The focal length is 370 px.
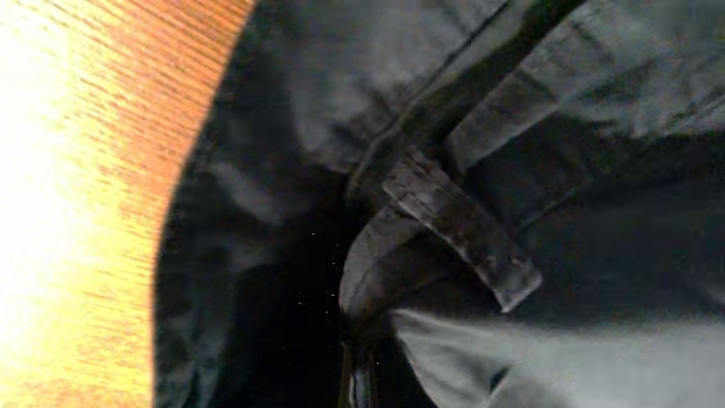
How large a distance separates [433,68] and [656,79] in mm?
64

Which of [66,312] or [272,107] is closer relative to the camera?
[272,107]

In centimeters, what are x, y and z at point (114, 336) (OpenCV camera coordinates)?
(-8.9, 4.7, 13.0)

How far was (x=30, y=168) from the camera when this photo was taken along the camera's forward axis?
0.307 feet

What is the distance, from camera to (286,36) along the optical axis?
8.2cm

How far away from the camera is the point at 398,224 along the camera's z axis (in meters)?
0.112

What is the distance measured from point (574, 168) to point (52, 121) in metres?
0.142

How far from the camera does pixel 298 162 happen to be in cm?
10.0

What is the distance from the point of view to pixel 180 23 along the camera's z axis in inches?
3.16

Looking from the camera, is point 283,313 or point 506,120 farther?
point 283,313

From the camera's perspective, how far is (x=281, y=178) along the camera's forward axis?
0.102 m

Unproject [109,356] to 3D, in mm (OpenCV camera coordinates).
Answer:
(-95, 56, 135)

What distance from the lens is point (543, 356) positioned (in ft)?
0.501

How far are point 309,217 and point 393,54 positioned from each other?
5.1 cm

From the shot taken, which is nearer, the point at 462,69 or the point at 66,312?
the point at 462,69

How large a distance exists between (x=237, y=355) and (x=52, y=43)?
0.111 m

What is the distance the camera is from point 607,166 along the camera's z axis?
0.370 feet

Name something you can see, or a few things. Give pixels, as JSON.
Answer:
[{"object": "fabric", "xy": [374, 329]}]
